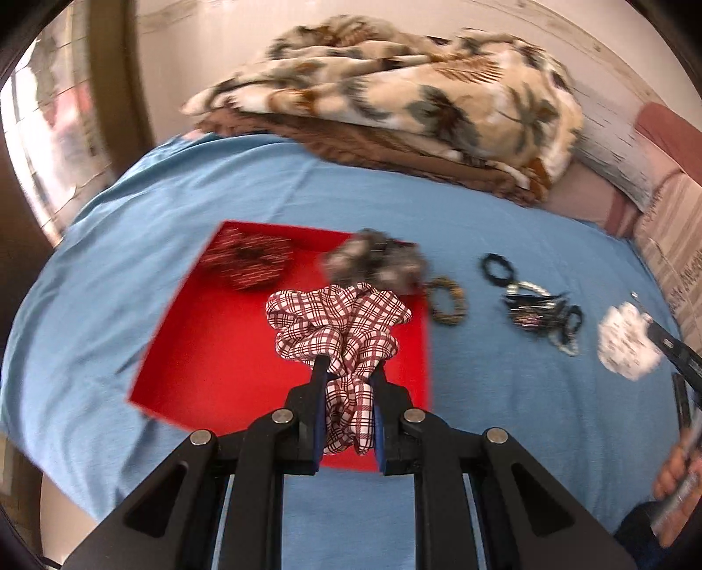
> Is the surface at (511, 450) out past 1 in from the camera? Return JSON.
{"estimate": true}
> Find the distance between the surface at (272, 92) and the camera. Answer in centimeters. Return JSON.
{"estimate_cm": 42.1}
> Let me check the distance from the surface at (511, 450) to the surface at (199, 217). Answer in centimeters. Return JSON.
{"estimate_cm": 42.6}
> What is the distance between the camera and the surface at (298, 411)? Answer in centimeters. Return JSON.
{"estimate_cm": 8.2}
